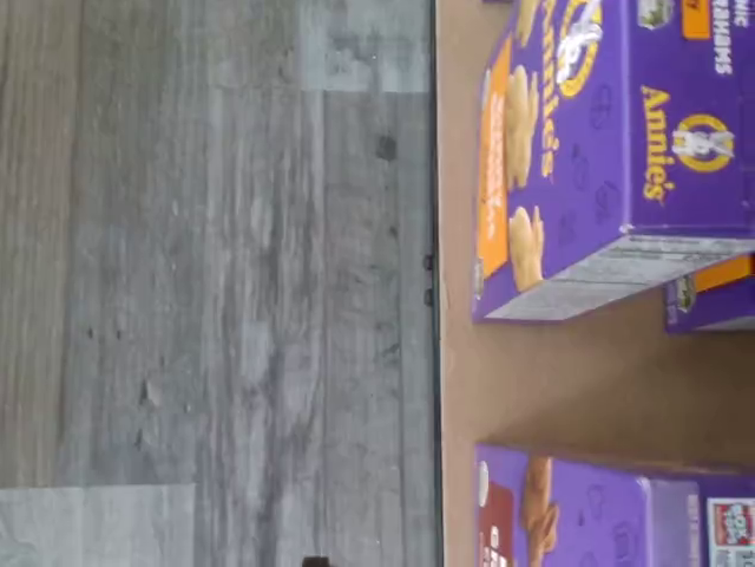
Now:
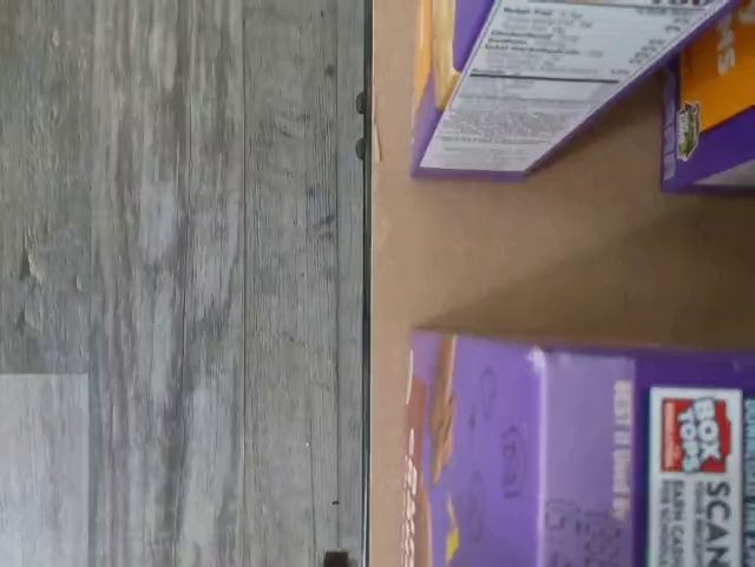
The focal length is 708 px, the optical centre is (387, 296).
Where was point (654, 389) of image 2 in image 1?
[709, 499]
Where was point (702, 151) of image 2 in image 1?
[700, 306]
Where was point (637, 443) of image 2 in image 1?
[701, 529]
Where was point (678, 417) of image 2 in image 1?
[723, 514]
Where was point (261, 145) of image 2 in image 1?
[338, 290]
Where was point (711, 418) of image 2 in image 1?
[741, 515]
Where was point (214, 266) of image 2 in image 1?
[300, 389]
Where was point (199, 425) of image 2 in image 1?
[287, 527]
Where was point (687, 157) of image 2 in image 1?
[687, 309]
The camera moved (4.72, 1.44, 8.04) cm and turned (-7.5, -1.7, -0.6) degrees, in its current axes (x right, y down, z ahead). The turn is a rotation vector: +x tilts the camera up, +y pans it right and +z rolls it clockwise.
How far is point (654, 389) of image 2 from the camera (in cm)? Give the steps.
In image 1: (709, 499)
Lens distortion: small
With the camera's turn undone = (709, 499) rotated by (7.5, 1.7, 0.6) degrees = (723, 407)
Shift in x = 723 - 654 = 69 px
Pixels from centre = 723 - 387 = 336 px
Depth = (focal length × move right - pixels from centre × move ahead) / shift = (708 × 4.72 - 336 × 8.04) / 69 = (3341.76 - 2701.44) / 69 = 640.32 / 69 = 9.3 cm
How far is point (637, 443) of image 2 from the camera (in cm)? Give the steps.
In image 1: (701, 529)
Lens distortion: small
With the camera's turn undone = (701, 529) rotated by (7.5, 1.7, 0.6) degrees = (713, 436)
Shift in x = 713 - 637 = 76 px
Pixels from centre = 713 - 387 = 326 px
Depth = (focal length × move right - pixels from centre × move ahead) / shift = (708 × 4.72 - 326 × 8.04) / 76 = (3341.76 - 2621.04) / 76 = 720.72 / 76 = 9.5 cm
